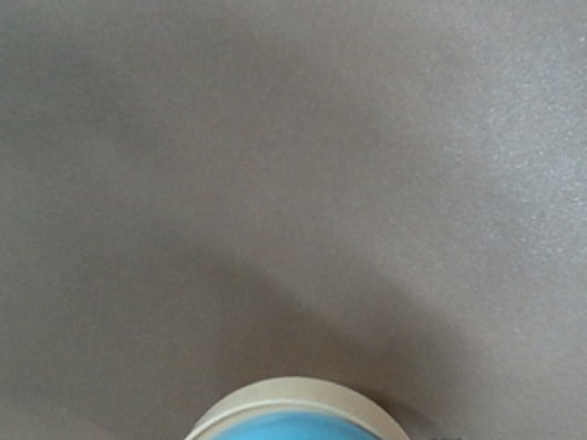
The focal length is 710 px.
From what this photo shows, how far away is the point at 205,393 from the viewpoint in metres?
0.18

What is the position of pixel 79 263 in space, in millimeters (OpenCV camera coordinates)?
(-53, 11, 180)

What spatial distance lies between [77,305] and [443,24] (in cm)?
11.3

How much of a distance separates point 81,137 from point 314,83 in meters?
0.06

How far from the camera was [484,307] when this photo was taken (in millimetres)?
172

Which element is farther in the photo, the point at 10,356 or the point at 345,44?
the point at 10,356

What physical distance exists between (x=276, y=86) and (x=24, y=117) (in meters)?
0.06

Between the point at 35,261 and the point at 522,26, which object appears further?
the point at 35,261

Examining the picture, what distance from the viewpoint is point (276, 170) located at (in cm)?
17.1

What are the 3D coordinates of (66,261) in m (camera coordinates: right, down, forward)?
(-0.056, 0.010, 0.180)

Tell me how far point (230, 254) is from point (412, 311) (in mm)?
47

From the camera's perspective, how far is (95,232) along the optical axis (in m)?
0.18

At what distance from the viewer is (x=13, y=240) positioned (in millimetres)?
181

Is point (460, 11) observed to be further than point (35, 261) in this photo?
No

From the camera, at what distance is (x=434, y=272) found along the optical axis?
172mm

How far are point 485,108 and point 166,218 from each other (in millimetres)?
81

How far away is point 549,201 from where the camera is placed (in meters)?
0.17

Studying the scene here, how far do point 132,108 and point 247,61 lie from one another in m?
0.03

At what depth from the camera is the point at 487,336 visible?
173 mm

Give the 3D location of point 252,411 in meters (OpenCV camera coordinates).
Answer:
(-0.009, 0.040, 0.150)

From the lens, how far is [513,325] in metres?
0.17
